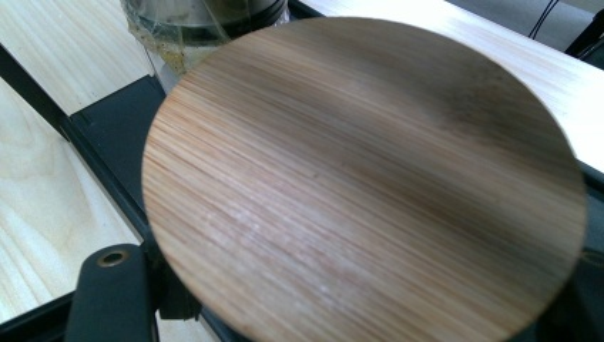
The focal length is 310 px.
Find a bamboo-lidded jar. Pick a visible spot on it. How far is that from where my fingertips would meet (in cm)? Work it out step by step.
Where the fingertips would meet: at (325, 188), depth ≈ 11.2 cm
Bamboo-lidded jar: at (363, 177), depth ≈ 6.5 cm
Ahead = object depth − fingertip depth = 6.5 − 11.2 = -4.7 cm
Right of the fingertips ≈ 0.4 cm
Down from the fingertips ≈ -0.5 cm
Total distance = √(ahead² + right² + down²) = √((-4.7)² + 0.4² + (-0.5)²) = 4.7 cm
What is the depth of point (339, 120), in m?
0.073
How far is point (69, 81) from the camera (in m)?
0.227
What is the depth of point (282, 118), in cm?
7.4
